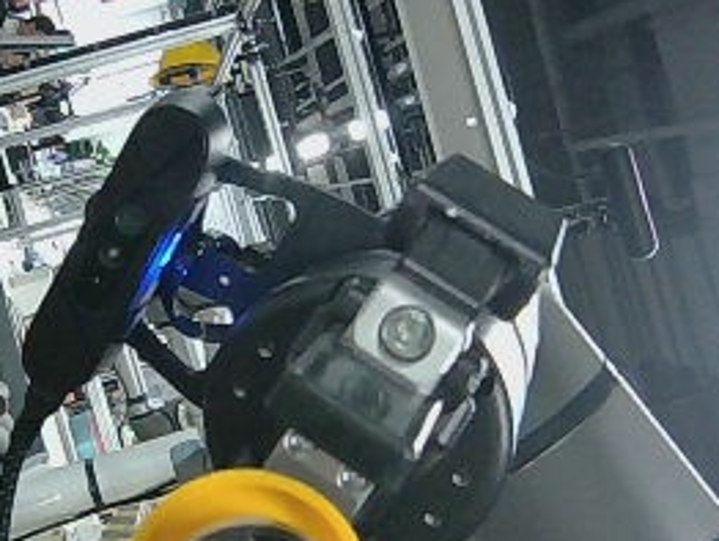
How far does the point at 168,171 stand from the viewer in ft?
1.060

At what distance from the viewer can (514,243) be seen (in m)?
0.275

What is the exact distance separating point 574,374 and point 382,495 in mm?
187

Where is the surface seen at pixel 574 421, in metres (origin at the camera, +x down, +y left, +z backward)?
(0.050, -0.070, -0.435)

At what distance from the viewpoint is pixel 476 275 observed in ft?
0.843

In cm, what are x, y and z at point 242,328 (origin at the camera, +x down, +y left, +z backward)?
(1.4, 2.8, -30.8)

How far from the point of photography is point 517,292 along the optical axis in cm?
26.5

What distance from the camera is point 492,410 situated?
267 millimetres

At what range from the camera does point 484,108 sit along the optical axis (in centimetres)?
140.3

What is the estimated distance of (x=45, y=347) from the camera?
1.125 ft

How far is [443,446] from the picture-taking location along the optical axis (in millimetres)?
279

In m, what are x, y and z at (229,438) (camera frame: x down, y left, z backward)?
(0.040, 0.031, -0.307)

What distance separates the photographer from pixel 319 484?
0.259m
